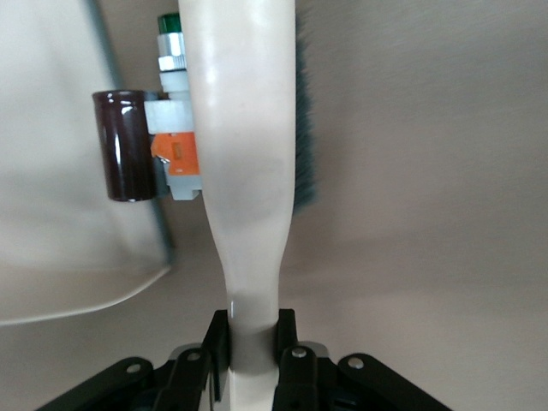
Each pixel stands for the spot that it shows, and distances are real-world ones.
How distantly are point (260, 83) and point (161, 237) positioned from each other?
0.392 ft

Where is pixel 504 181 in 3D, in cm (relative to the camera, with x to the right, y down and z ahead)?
(11.3, -1.3, 16.3)

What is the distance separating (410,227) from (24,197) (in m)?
0.221

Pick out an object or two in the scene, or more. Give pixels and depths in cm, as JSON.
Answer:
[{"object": "brush bristles", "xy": [304, 129], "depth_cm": 16.5}, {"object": "dark maroon cylinder", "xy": [126, 145], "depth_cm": 14.9}, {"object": "beige brush handle", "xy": [248, 171], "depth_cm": 12.0}]

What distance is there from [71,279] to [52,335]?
0.062 meters

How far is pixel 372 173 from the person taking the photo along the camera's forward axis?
169mm

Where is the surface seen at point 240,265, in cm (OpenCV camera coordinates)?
(-1.4, 2.3, 13.1)

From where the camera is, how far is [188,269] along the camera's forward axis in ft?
0.662

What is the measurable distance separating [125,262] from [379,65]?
17.7 centimetres

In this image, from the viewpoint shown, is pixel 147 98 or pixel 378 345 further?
pixel 378 345

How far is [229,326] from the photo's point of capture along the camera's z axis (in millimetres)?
140

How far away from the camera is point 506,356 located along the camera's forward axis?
196mm

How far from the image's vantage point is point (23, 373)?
0.252 m

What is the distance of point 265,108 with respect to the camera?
0.371ft

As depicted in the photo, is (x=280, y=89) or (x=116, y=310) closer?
(x=280, y=89)

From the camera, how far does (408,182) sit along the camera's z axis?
0.554ft

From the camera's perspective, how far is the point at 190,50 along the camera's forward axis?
110mm

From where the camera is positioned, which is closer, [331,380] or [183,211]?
[331,380]
